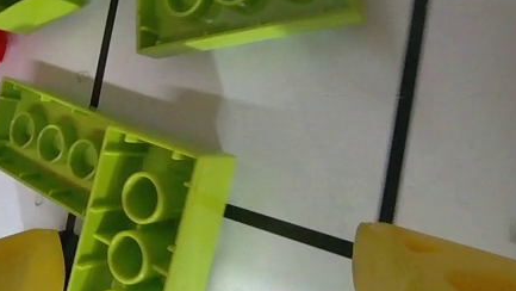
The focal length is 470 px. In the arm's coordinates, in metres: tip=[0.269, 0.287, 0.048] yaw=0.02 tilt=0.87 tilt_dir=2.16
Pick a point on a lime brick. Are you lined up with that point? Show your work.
Lime brick: at (143, 247)
Where the gripper would land, going straight down: (279, 236)
Offset right in the picture ≈ -0.027 m
Offset up in the picture ≈ -0.002 m
Picture right, in the arm's axes = (cos(yaw), sin(yaw)) = (cos(0.02), sin(0.02)) = (1.000, 0.020)
Picture up, in the arm's axes = (-sin(yaw), cos(yaw)) = (-0.020, 1.000)
Move = offset right × picture right + offset up × picture up = -0.027 × (1.000, 0.020) + (-0.002) × (-0.020, 1.000) = (-0.027, -0.003) m
Target = tip + move = (0.269, 0.287) + (-0.027, -0.003) = (0.242, 0.284) m
Length of the move = √((-0.027)² + (-0.003)²) = 0.027 m
Lined up (within 0.02 m)? 0.027 ≥ 0.02, so no
